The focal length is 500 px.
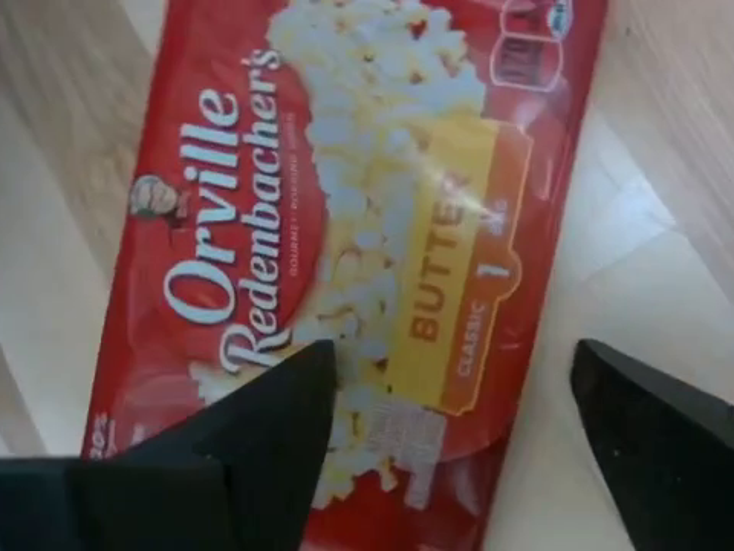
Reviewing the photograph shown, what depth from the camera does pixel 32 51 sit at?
0.147m

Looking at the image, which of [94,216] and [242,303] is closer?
[242,303]

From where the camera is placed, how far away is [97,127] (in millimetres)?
142

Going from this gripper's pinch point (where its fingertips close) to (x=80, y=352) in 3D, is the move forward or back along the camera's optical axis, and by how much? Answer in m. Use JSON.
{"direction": "forward", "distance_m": 0.037}

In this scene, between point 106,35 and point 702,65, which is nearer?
point 702,65

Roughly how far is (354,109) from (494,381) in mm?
63

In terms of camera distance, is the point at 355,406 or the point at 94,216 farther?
the point at 94,216

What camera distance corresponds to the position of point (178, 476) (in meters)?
0.048

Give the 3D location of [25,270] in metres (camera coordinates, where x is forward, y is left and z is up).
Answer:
(0.149, 0.097, 0.001)

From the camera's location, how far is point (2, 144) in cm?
15.1

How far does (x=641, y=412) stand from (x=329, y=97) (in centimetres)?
8.5

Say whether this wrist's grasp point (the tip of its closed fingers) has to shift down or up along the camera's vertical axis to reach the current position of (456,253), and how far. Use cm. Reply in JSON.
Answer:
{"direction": "up", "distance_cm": 2.3}

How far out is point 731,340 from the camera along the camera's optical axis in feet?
0.304

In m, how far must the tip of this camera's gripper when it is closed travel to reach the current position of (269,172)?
0.058

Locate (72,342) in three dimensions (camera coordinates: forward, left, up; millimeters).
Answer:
(146, 82, -19)

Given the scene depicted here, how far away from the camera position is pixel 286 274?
4.27 inches

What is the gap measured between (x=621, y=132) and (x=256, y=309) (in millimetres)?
87

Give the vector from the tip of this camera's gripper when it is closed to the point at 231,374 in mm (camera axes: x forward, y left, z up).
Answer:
(4, 49, -3)

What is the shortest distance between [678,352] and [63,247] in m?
0.159

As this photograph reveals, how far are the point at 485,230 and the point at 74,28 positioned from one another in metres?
0.128

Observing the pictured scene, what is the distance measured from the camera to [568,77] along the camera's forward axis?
0.094 metres

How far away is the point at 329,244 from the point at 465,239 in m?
0.029

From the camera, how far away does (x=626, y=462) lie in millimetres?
82

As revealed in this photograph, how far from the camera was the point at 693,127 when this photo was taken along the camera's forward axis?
3.75 inches

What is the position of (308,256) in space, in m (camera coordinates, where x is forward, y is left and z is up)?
(0.107, 0.012, 0.004)
